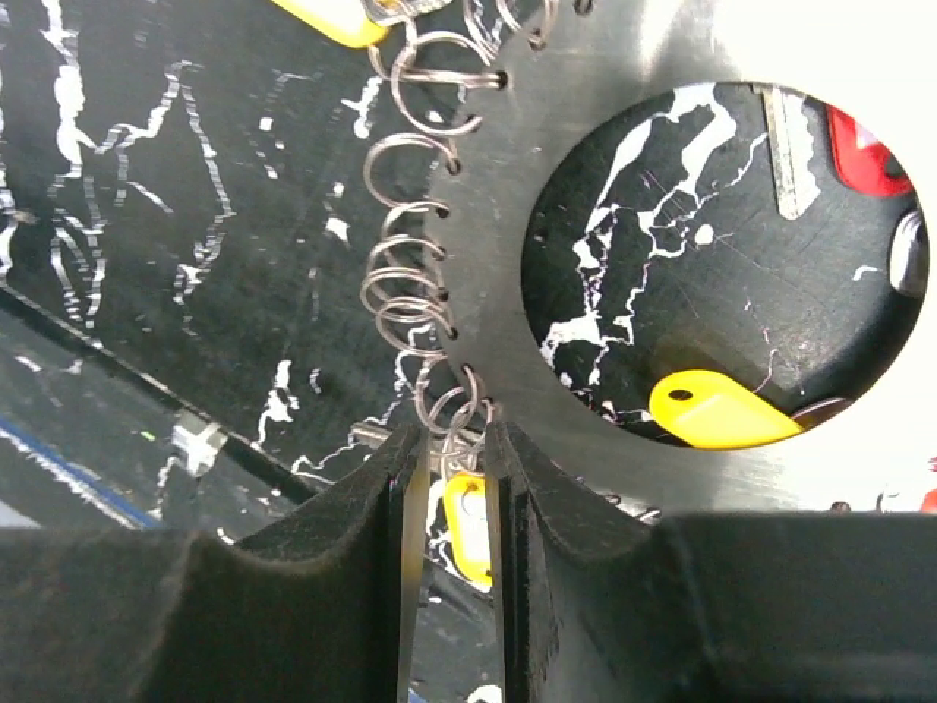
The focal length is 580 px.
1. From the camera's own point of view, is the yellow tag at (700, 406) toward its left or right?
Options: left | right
right
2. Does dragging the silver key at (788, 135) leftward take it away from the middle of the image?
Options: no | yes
no
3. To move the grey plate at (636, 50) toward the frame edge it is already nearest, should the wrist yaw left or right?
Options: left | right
left
